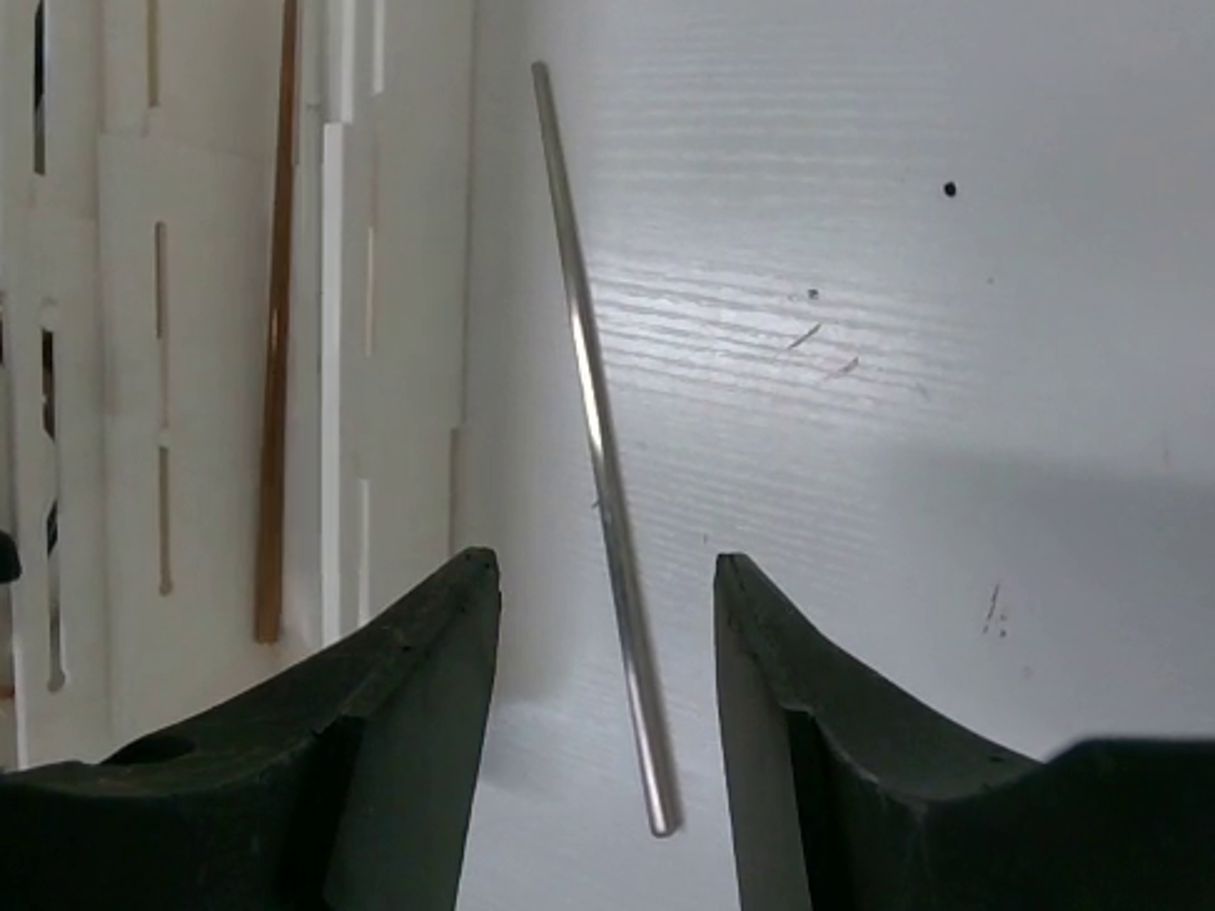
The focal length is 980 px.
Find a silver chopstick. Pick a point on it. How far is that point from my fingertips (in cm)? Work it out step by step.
Where the fingertips would meet: at (601, 573), depth ≈ 14.9 cm
Silver chopstick: at (644, 690), depth ≈ 29.7 cm
Forward = object depth - fingertip depth = 29.7 - 14.9 = 14.8 cm
Right of the fingertips ≈ 0.7 cm
Down from the fingertips ≈ 5.4 cm
Straight-line distance = sqrt(forward^2 + right^2 + down^2) = sqrt(14.8^2 + 0.7^2 + 5.4^2) = 15.8 cm
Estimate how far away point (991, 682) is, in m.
0.252
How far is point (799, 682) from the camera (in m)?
0.092
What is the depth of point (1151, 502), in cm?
23.1
